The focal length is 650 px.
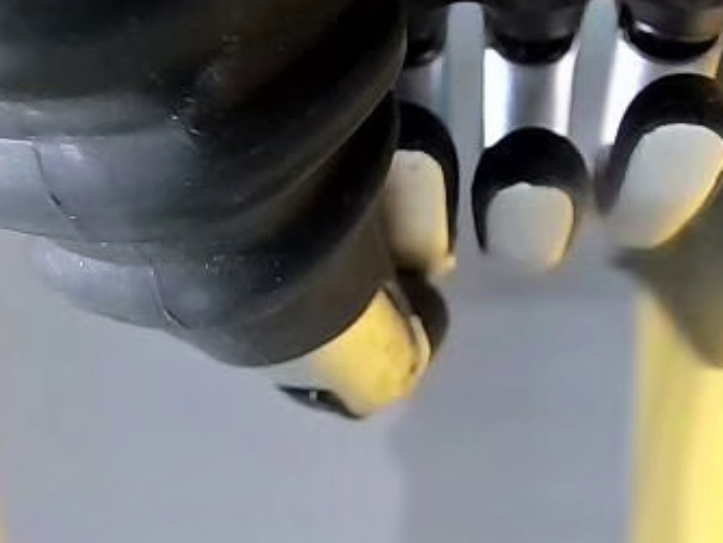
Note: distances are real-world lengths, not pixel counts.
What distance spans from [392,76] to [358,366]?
45 mm

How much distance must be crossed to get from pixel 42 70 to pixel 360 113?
28 mm

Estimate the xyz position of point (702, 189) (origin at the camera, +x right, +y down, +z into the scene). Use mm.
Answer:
(58, -14, 107)

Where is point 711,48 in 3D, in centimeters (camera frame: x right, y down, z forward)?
(5.7, -3.6, 10.2)

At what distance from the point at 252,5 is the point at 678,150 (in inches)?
2.98

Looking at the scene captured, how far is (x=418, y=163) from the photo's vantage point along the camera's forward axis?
103mm

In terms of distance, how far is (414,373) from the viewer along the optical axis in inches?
4.41

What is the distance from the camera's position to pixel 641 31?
99 mm

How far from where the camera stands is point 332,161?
0.073 meters

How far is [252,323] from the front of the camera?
77 millimetres

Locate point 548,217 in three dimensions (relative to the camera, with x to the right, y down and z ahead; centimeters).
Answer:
(3.2, -0.9, 10.8)

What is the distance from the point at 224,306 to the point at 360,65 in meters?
0.030

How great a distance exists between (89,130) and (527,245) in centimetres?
7.7

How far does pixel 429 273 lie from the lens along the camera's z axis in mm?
115

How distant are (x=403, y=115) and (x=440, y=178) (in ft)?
0.039

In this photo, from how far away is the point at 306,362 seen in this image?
0.299 feet

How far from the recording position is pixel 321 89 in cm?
6.1

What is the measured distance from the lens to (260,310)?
0.076 metres
